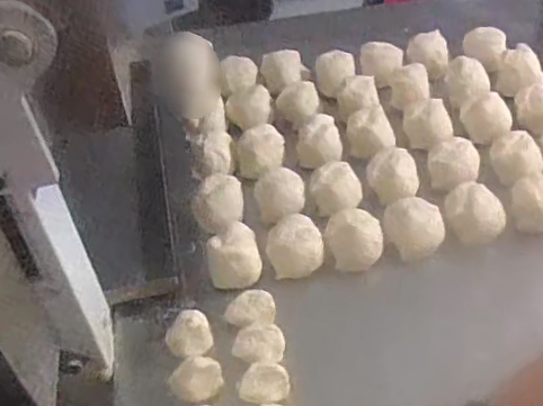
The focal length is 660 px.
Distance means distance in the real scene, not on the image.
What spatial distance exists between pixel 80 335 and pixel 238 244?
150mm

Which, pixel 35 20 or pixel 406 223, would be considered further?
pixel 406 223

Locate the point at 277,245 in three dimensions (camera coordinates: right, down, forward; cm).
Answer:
(0.5, 3.6, 55.6)

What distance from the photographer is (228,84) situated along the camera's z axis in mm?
743

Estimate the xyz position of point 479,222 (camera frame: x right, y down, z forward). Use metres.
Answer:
(0.178, 0.016, 0.563)

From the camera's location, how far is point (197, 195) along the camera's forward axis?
0.60 metres

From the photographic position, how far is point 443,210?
56.7 cm

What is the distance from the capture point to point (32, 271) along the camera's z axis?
0.41 meters

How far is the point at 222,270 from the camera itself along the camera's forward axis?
0.55 metres

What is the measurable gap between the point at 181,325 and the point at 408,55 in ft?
1.34

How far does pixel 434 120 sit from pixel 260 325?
0.28 metres

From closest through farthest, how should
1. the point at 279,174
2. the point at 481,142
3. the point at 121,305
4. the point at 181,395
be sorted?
the point at 181,395, the point at 121,305, the point at 279,174, the point at 481,142

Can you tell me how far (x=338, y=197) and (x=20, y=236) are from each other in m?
0.29

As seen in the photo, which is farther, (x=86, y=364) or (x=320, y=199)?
(x=320, y=199)

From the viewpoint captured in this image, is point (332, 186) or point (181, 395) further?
point (332, 186)

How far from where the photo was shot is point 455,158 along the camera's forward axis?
0.61 meters

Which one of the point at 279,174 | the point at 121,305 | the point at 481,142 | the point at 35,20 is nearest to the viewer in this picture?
the point at 35,20

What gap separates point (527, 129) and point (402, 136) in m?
0.12

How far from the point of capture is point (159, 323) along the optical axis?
1.779ft

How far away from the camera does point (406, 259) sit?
1.870ft

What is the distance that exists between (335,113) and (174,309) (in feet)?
0.92

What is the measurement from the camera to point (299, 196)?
1.984ft

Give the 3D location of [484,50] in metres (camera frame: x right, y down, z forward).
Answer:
(0.240, -0.172, 0.735)
